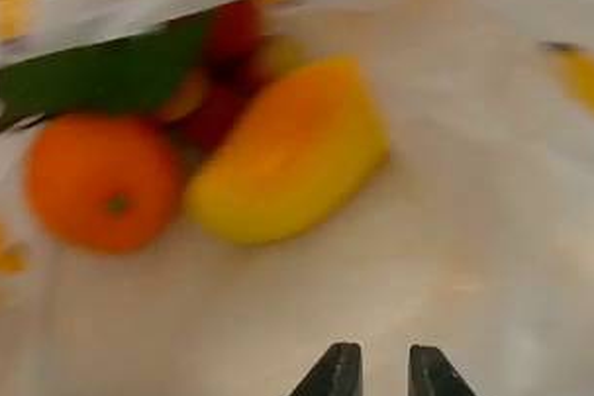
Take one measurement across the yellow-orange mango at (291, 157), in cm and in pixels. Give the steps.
Actual span ≈ 6.5 cm
Opposite edges: (245, 112), (340, 206)
Apparent span = sqrt((340 - 245)^2 + (206 - 112)^2) = 134 px
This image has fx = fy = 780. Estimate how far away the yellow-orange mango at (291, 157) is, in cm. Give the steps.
Distance from the camera = focal length * actual span / apparent span = 780 * 6.5 / 134 = 37.8 cm
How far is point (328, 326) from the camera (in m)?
0.37
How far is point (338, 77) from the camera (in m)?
0.36
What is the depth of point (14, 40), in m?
0.21
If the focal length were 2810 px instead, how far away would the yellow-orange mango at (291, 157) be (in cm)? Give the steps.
Distance from the camera = focal length * actual span / apparent span = 2810 * 6.5 / 134 = 136.3 cm
